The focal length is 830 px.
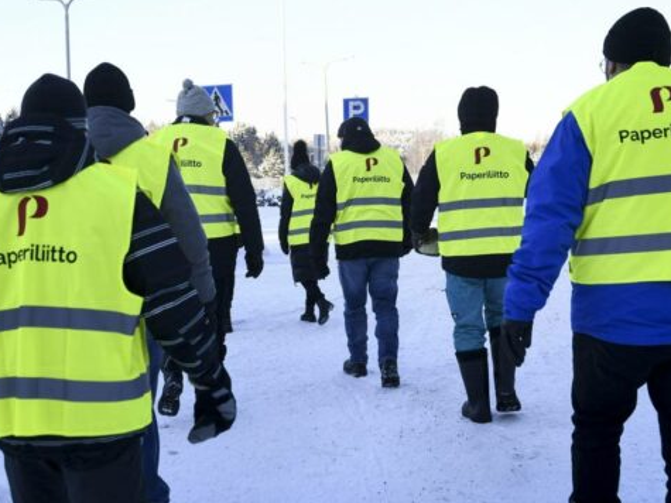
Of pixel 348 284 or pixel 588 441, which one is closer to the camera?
pixel 588 441

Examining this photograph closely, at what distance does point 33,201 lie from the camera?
2.26 meters

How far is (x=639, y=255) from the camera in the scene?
9.56ft

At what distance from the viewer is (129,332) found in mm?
2333

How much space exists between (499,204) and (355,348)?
2.01 meters

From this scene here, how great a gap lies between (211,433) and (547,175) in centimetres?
148

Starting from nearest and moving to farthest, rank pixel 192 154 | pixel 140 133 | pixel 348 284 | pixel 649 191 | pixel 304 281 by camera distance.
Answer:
pixel 649 191 → pixel 140 133 → pixel 192 154 → pixel 348 284 → pixel 304 281

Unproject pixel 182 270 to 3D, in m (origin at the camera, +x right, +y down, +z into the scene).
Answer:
(-0.45, 0.06, 2.42)

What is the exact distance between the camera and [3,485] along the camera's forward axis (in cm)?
431

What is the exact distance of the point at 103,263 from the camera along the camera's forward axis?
7.44ft

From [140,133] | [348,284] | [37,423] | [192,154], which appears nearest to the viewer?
[37,423]

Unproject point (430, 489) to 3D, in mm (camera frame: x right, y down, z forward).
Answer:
(477, 1212, 4347)

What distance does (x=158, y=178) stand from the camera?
12.2 feet

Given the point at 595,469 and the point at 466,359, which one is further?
the point at 466,359

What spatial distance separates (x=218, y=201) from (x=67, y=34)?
26915 millimetres

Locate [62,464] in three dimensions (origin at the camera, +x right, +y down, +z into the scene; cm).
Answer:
(-78, 61, 235)

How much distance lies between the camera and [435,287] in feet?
41.4

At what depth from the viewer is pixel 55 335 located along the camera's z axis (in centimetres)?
227

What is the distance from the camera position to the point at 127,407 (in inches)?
92.3

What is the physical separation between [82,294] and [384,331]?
4.38 m

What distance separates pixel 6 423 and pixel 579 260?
202 centimetres

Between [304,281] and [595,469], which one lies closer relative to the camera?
[595,469]

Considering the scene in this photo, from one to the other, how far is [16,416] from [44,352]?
21 cm
